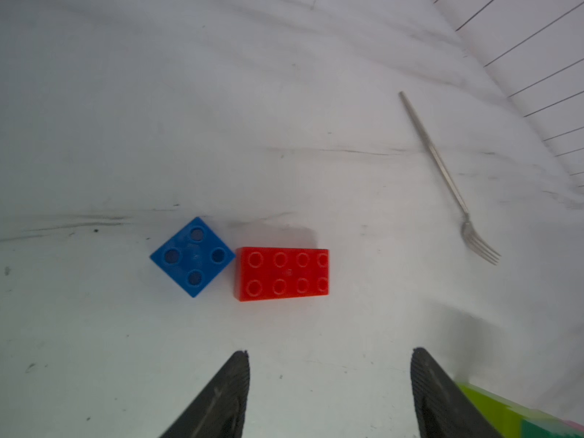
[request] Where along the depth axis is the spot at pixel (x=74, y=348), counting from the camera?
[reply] 0.138 meters
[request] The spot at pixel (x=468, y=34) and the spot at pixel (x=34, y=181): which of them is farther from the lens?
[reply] The spot at pixel (x=468, y=34)
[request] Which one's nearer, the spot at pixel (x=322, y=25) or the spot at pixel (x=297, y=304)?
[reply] The spot at pixel (x=297, y=304)
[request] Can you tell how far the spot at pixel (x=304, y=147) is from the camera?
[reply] 0.204 meters
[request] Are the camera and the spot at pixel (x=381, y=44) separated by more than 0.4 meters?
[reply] No
